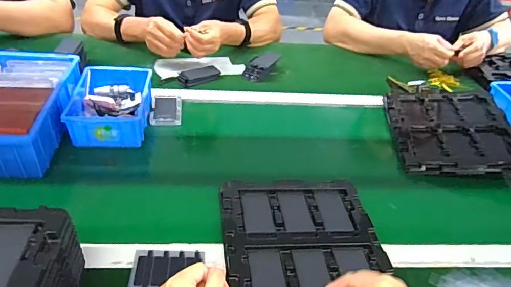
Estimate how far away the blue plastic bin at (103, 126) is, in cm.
75.0
